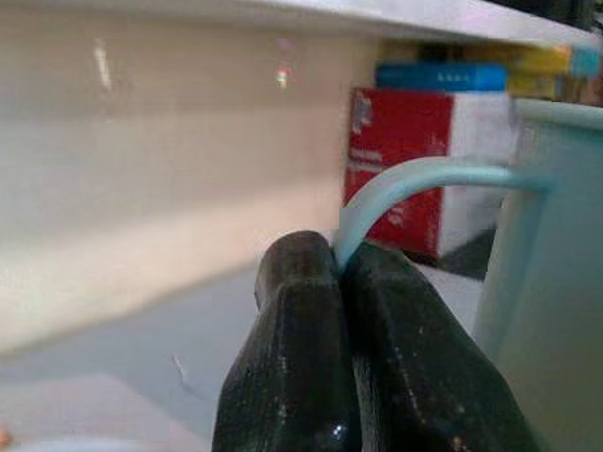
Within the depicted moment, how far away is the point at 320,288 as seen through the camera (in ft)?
0.242

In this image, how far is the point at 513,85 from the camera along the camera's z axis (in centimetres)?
76.1

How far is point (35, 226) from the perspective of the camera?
43.1 centimetres

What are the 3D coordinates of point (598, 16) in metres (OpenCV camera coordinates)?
(0.531, -0.375, 0.959)

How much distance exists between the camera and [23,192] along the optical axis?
0.418m

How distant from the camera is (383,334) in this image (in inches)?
2.59

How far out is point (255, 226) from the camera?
63.5 cm

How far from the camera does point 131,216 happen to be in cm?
50.0

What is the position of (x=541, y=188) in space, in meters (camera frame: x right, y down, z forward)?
(0.044, -0.007, 0.098)

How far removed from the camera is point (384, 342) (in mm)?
65

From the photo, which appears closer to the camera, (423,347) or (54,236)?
(423,347)

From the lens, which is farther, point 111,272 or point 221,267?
point 221,267

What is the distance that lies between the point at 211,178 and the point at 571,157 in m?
0.496

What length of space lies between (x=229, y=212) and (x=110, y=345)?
206 mm

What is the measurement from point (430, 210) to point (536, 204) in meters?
0.589

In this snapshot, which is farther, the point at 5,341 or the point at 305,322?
the point at 5,341

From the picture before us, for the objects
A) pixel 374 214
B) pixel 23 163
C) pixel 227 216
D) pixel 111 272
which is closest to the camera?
pixel 374 214

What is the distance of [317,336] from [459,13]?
529mm

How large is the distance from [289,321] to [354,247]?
0.026 meters

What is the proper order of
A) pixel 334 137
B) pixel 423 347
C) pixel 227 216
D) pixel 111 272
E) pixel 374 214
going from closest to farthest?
pixel 423 347, pixel 374 214, pixel 111 272, pixel 227 216, pixel 334 137

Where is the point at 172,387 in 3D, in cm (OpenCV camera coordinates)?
(-9.3, 11.8, 38.9)

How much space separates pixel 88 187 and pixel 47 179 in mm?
37

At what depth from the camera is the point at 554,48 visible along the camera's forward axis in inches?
28.60
